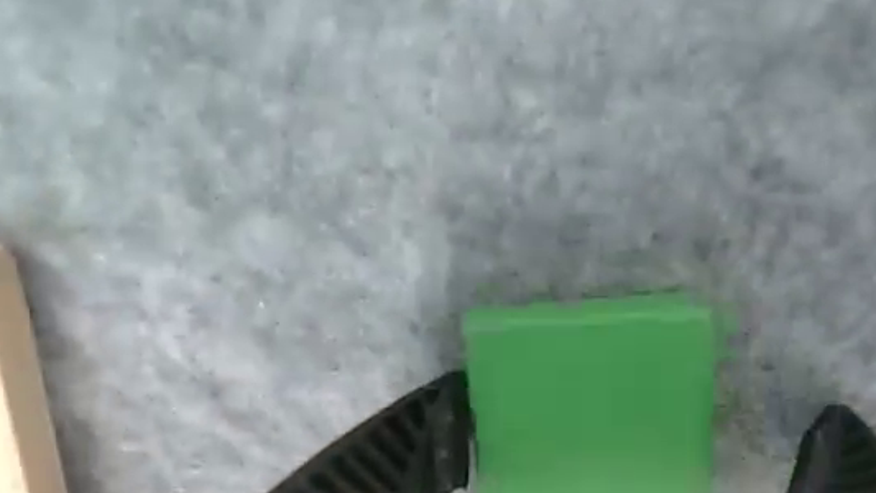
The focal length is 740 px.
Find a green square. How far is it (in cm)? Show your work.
Pixel: (589, 411)
Edge pixels: (471, 425), (713, 405)
Span in the image = sqrt((713 - 471)^2 + (425 - 405)^2) = 243 px
True span ≈ 3.8 cm
Depth = focal length * true span / span in the image = 740 * 3.8 / 243 = 11.6 cm
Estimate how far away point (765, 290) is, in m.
0.117
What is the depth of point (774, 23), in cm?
10.4
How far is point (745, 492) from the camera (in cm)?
13.0
